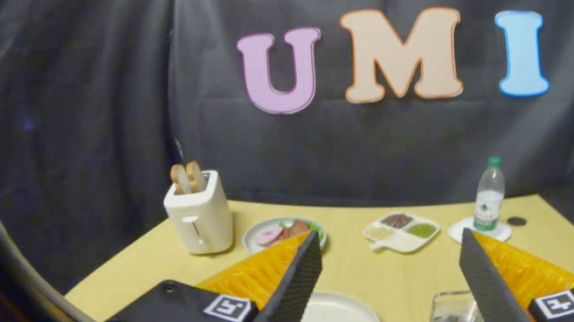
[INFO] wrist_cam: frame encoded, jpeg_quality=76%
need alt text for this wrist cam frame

A gripper with orange pads reaches over a pale yellow table set with a toaster, food dishes and a bottle, with big letters on a dark curtain behind.

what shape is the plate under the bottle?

The plate under the bottle is round.

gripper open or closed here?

open

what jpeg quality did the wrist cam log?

The log shows a jpeg quality of 76%.

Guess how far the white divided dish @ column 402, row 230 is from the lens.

26 inches

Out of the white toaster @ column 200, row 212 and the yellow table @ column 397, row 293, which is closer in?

the yellow table

